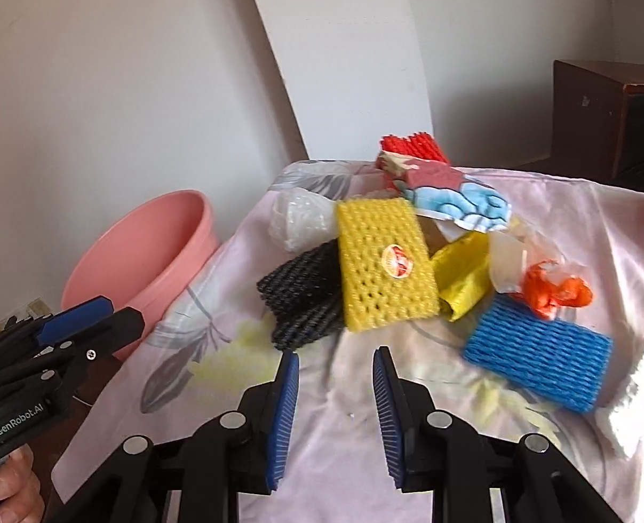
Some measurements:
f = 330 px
[request] How far is the point at 163,428 from me, looking through this camera? I need it in centimetres.
[reply] 19.3
[request] I wonder if the point at 505,386 is further away from the camera than the point at 264,106. Answer yes or no.
[reply] no
[request] From this vantage point, how far off is the point at 265,186? I need it in centimetres.
[reply] 77.8
[request] Which has the larger depth value, the point at 388,80 or the point at 287,142?
[reply] point at 287,142
